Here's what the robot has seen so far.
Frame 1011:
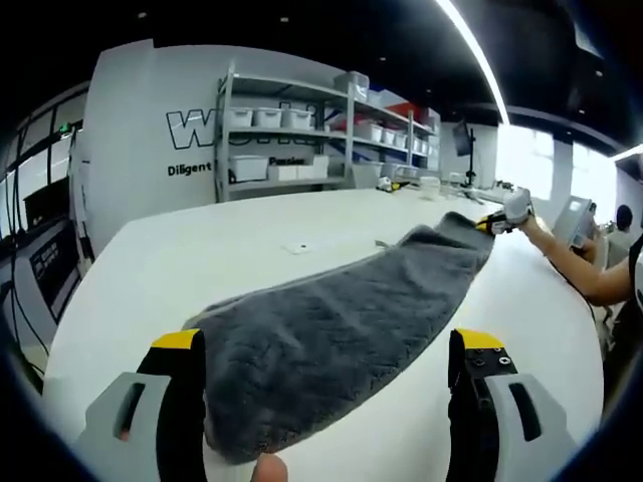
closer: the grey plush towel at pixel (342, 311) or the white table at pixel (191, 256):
the grey plush towel
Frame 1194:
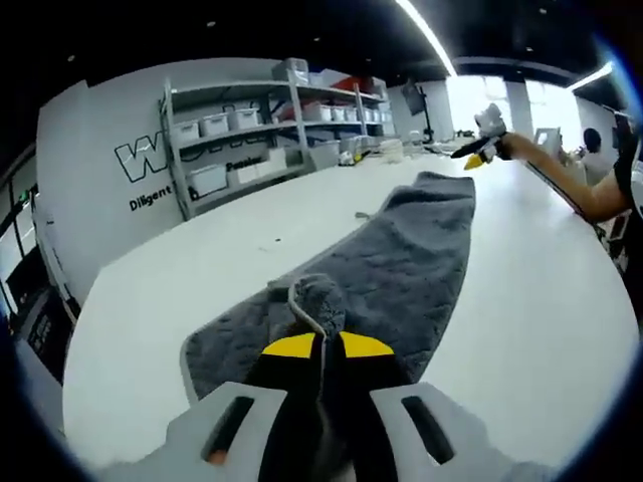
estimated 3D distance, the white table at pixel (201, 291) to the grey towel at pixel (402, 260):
26 centimeters
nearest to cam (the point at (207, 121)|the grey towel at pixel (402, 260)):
the grey towel at pixel (402, 260)
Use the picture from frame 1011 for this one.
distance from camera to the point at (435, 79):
272 centimeters
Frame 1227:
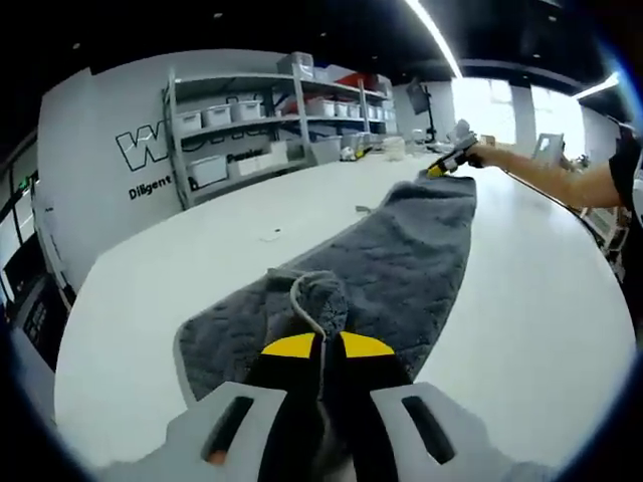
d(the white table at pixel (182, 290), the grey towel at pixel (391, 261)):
26 centimeters
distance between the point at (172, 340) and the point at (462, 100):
627 centimeters
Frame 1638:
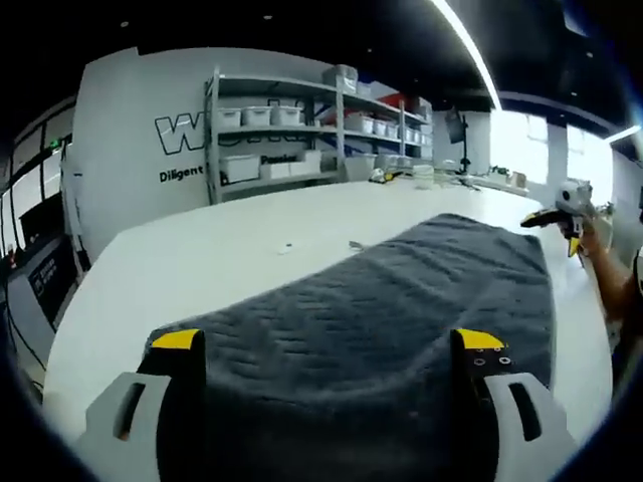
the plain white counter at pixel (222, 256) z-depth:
35 centimeters
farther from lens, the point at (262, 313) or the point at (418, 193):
the point at (418, 193)
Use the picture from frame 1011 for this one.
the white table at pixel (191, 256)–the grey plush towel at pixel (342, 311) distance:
31 centimeters
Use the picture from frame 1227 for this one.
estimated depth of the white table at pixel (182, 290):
22 centimeters
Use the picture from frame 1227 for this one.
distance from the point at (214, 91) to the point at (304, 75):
121 centimeters
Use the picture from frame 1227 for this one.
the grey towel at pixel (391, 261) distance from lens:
22 centimeters
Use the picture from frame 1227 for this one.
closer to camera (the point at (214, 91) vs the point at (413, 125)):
the point at (214, 91)
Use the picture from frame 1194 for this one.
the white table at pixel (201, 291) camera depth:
25 centimeters
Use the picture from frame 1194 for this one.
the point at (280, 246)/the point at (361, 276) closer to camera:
the point at (361, 276)
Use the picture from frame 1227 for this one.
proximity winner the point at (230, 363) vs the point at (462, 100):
the point at (230, 363)
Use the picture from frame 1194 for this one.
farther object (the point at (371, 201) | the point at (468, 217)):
the point at (371, 201)
